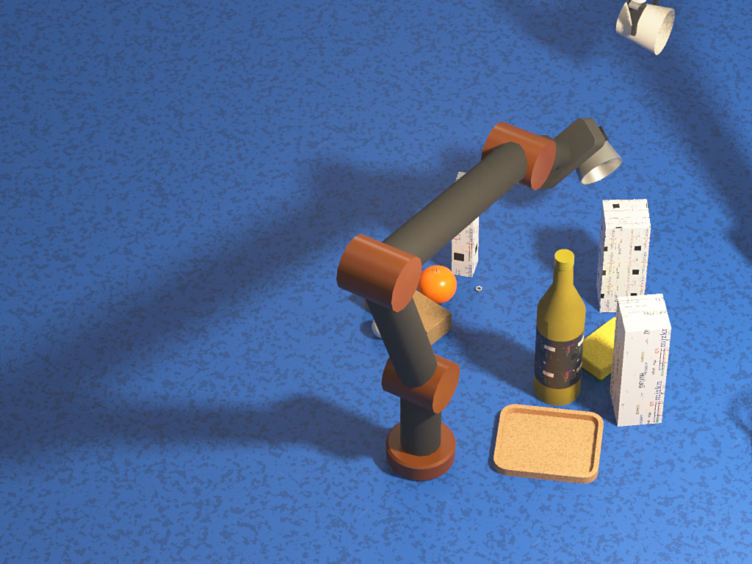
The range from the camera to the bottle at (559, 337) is 389 cm.
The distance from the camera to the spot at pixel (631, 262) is 407 cm.
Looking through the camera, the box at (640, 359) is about 386 cm away.
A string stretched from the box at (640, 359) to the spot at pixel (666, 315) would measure 8 cm.
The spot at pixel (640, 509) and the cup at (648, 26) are 87 cm apart.
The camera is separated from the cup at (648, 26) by 422 cm.
